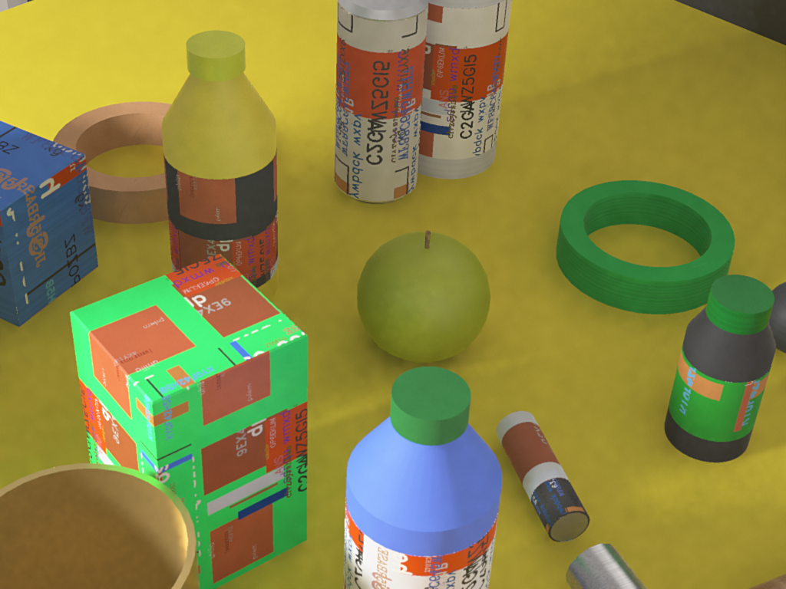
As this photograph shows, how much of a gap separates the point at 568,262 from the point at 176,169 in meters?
0.238

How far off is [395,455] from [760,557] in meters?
0.222

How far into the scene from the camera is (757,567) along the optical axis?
63.0 centimetres

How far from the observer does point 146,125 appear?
0.884m

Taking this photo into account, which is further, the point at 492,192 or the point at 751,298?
the point at 492,192

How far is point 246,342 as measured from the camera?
546 millimetres

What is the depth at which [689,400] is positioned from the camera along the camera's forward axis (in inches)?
26.28

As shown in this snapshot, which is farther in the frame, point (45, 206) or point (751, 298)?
point (45, 206)

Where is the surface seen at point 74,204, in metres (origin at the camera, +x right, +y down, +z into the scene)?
(-0.176, -0.050, 0.746)

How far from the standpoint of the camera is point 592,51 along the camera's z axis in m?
1.022

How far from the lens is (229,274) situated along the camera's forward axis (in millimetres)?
581

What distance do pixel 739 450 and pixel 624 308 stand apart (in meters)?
0.124

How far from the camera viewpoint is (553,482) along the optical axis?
63.8 centimetres

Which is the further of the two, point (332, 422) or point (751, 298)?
point (332, 422)

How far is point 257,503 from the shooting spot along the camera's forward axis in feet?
1.939

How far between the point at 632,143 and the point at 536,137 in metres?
0.066

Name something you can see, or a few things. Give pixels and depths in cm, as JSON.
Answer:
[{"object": "bottle", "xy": [422, 492], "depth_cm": 50.7}]

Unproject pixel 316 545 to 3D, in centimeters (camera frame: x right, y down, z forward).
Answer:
(-3.6, 11.7, 62.9)
